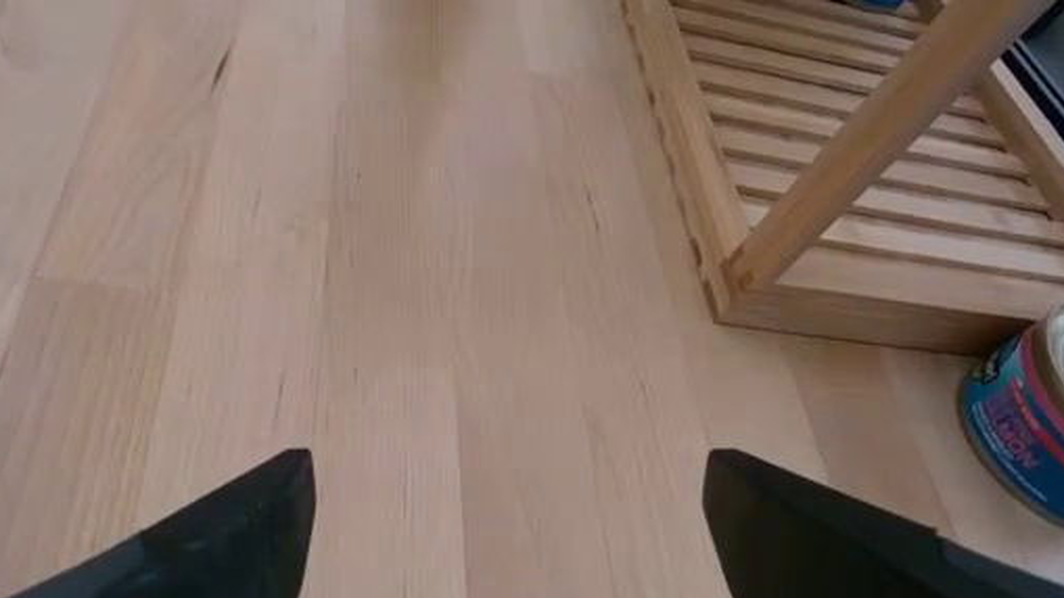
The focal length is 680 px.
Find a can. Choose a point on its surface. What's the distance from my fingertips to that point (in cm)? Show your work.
Where the fingertips would meet: at (512, 491), depth ~ 10.9 cm
Can: at (1037, 394), depth ~ 24.4 cm
Ahead = object depth - fingertip depth = 24.4 - 10.9 = 13.5 cm
Right of the fingertips ~ 20.5 cm
Down from the fingertips ~ -1.2 cm
Distance = sqrt(ahead**2 + right**2 + down**2) = sqrt(13.5**2 + 20.5**2 + (-1.2)**2) = 24.6 cm
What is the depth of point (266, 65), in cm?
30.0
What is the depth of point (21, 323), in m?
0.208
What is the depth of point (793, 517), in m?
0.083
